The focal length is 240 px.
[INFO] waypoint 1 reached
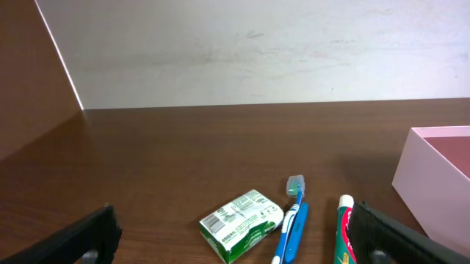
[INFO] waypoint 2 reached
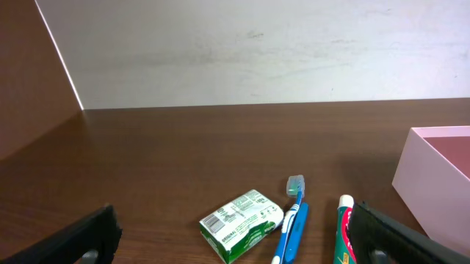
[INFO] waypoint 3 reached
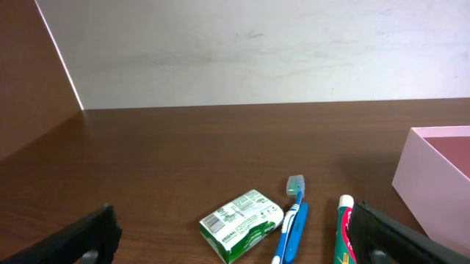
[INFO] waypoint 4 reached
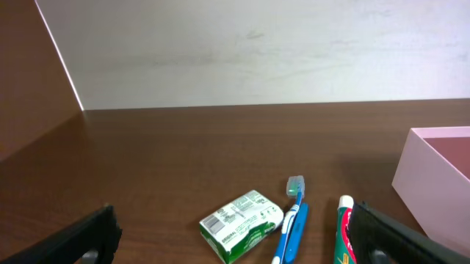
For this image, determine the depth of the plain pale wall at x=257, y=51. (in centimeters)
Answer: 56.6cm
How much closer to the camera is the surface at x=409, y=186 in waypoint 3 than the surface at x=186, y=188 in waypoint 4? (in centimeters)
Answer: 6.3cm
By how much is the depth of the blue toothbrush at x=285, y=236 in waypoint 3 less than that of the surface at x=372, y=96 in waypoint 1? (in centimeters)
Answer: 32.7cm
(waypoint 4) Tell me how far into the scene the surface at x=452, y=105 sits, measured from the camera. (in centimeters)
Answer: 52.9cm
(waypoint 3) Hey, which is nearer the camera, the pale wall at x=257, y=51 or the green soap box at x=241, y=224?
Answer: the green soap box
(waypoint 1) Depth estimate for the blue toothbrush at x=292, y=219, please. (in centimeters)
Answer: 27.8cm
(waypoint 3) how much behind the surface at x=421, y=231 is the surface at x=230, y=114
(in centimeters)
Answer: 31.6cm
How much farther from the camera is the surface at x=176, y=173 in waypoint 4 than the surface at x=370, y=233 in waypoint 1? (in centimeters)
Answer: 32.2cm
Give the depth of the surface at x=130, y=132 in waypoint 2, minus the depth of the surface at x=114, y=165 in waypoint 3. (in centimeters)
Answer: 11.0cm
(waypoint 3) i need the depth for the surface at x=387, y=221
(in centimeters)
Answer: 7.5cm
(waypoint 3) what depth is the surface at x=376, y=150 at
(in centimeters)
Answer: 40.8cm
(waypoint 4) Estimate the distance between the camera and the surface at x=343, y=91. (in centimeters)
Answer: 58.7cm
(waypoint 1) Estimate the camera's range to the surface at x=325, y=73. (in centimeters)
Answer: 57.2cm
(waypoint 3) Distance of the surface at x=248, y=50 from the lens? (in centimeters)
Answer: 56.9cm
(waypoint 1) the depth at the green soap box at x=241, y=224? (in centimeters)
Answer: 25.8cm
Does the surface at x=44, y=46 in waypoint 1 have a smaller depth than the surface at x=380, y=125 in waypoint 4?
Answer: no
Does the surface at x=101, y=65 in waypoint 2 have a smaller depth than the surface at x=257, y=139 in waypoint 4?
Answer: no
